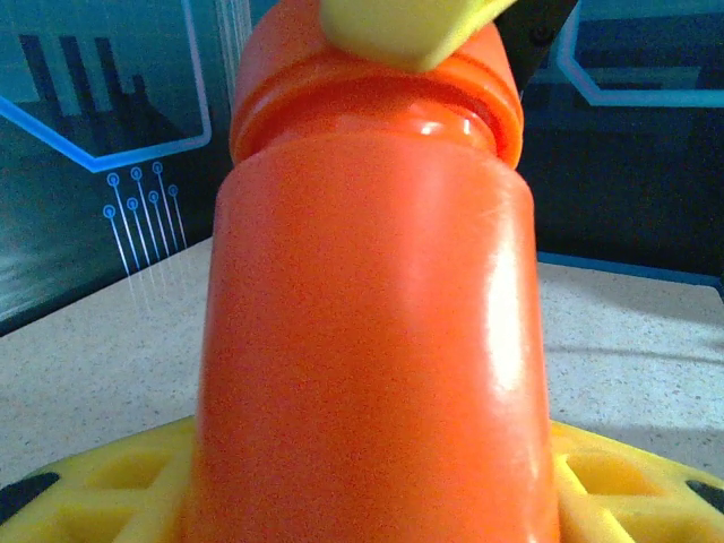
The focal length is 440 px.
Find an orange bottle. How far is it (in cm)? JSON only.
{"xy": [373, 402], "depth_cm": 4.8}
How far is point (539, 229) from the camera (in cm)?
64.5
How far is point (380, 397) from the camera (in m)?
0.049
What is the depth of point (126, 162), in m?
0.602
